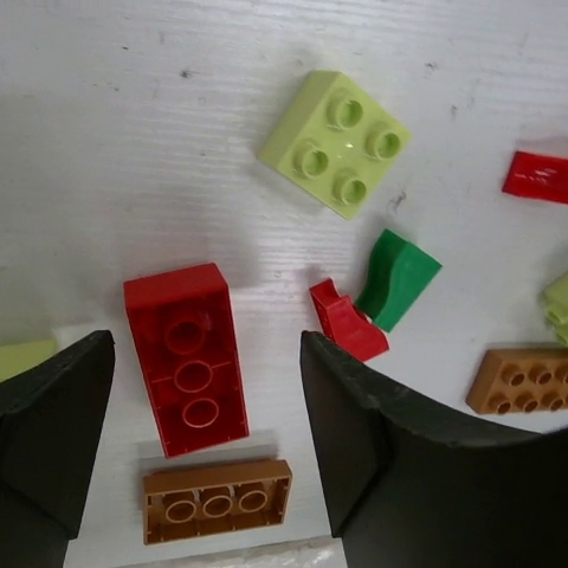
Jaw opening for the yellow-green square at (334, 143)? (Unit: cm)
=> It measures about 3.6 centimetres.
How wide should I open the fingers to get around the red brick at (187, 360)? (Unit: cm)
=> Around 3.1 centimetres across.
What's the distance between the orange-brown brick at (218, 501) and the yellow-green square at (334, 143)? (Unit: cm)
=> 15.7 centimetres
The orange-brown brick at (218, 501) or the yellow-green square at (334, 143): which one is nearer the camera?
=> Looks like the yellow-green square.
